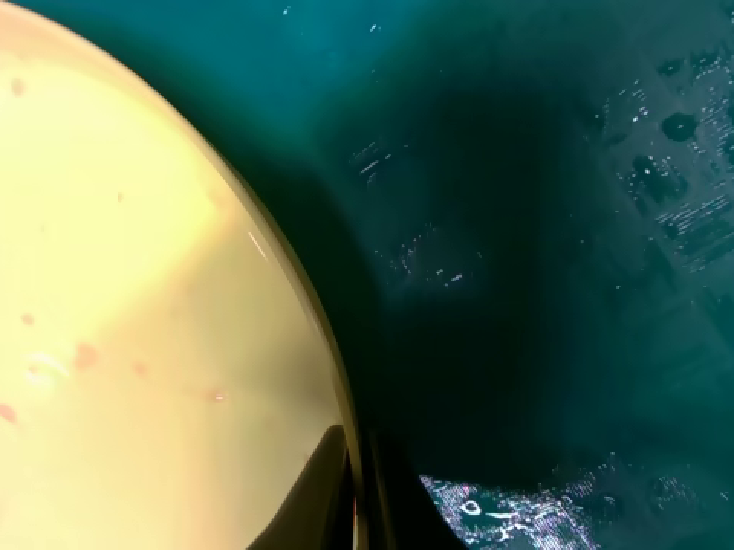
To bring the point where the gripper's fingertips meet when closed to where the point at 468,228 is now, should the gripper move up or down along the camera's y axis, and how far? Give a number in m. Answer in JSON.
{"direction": "up", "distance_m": 0.043}

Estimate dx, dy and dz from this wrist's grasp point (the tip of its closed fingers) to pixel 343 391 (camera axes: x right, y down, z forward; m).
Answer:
(-0.003, -0.010, 0.008)

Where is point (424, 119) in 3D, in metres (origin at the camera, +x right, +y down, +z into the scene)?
(0.010, -0.028, 0.088)

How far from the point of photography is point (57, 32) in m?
0.107

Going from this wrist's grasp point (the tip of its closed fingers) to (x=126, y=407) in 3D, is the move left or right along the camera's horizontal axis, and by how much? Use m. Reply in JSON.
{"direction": "left", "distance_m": 0.057}

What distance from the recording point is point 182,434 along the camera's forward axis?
0.116m

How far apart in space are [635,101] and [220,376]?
0.096 metres

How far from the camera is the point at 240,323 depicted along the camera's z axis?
10.7cm

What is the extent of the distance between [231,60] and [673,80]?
0.254ft

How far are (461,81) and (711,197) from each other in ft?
0.145

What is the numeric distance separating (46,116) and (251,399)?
7.9 centimetres

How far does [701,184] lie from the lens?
0.079 metres

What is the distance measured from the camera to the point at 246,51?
0.095 meters

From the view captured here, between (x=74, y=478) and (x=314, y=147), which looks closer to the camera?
(x=314, y=147)

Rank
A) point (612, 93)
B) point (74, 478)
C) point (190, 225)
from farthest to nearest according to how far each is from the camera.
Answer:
1. point (74, 478)
2. point (190, 225)
3. point (612, 93)

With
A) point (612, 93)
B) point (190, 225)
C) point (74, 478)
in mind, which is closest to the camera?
point (612, 93)

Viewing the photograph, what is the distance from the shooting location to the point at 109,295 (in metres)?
0.115

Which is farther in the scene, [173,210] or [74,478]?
[74,478]

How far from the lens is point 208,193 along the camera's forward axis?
10.3 cm

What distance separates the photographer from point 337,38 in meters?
0.090

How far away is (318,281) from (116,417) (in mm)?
65

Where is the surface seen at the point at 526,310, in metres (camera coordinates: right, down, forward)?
(0.029, 0.006, 0.090)

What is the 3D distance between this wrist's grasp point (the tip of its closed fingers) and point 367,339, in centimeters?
2.2

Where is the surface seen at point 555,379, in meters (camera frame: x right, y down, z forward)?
(0.034, 0.019, 0.091)

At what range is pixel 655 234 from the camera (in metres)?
0.082

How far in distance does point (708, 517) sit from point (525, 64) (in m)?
0.085

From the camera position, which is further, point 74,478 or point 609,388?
point 74,478
